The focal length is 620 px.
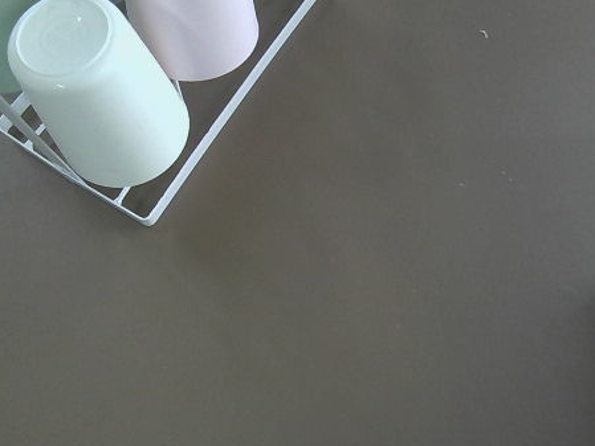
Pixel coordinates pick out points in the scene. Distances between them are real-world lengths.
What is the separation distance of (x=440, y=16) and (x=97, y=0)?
280 mm

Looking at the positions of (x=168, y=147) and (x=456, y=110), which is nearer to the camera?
(x=168, y=147)

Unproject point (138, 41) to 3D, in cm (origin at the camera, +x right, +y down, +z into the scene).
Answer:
(-7.8, -8.9, 30.9)

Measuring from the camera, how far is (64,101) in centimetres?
29.2

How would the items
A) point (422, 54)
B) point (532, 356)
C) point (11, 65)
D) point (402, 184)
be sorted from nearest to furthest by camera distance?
point (11, 65), point (532, 356), point (402, 184), point (422, 54)

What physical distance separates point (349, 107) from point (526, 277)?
175mm

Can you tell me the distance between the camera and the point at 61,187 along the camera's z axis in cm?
44.2

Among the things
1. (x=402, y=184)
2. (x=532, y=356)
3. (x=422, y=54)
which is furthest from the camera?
(x=422, y=54)

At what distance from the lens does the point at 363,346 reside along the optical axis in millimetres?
406

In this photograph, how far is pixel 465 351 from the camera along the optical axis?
1.326ft

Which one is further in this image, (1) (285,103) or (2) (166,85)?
(1) (285,103)

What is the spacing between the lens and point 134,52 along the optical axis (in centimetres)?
30.2

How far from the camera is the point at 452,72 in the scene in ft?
1.529

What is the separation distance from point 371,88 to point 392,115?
27 mm

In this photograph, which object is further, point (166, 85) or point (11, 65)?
point (166, 85)

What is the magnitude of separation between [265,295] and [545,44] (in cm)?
28.5

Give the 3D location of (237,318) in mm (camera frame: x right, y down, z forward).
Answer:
(-40, 64, 413)

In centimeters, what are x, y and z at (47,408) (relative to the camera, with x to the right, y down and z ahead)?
(-16.3, 12.1, 39.7)

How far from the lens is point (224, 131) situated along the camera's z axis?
45.4 centimetres

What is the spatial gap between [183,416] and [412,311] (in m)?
0.166

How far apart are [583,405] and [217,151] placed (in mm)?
303

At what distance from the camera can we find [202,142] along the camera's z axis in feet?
1.473

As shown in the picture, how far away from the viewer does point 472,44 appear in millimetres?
473
